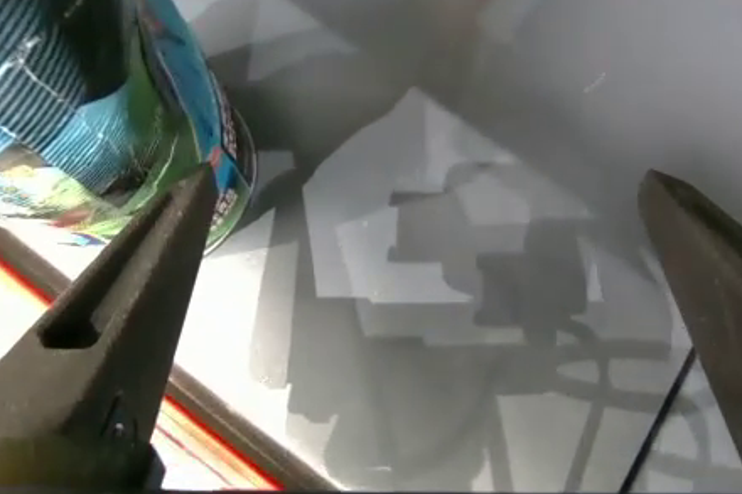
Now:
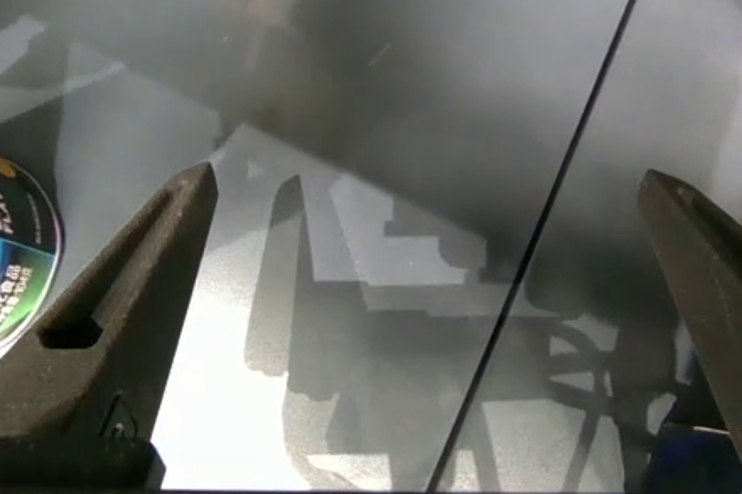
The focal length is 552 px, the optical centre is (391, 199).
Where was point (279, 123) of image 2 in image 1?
[498, 130]
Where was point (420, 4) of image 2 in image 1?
[634, 39]
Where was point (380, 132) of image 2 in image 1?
[591, 153]
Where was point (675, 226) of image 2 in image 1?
on the gripper
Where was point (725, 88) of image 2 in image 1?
out of view
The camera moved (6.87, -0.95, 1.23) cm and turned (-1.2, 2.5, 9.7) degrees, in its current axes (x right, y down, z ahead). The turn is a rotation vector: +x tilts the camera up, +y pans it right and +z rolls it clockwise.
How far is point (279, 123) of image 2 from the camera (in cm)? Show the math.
In image 1: (498, 130)
Lens distortion: small
Corrected for the turn = (498, 130) rotated by (1.2, -2.5, -9.7) degrees = (460, 104)
Parallax in x = 460 − 279 = 181 px
Pixels from centre = 460 − 391 = 69 px
Depth = (focal length × move right − pixels from centre × move ahead) / parallax = (552 × 6.87 − 69 × 1.23) / 181 = (3792.24 − 84.87) / 181 = 3707.37 / 181 = 20.5 cm
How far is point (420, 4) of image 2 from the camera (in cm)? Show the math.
In image 1: (634, 39)
Lens distortion: small
Corrected for the turn = (634, 39) rotated by (1.2, -2.5, -9.7) degrees = (577, -7)
Parallax in x = 577 − 420 = 157 px
Pixels from centre = 577 − 391 = 186 px
Depth = (focal length × move right − pixels from centre × move ahead) / parallax = (552 × 6.87 − 186 × 1.23) / 157 = (3792.24 − 228.78) / 157 = 3563.46 / 157 = 22.7 cm
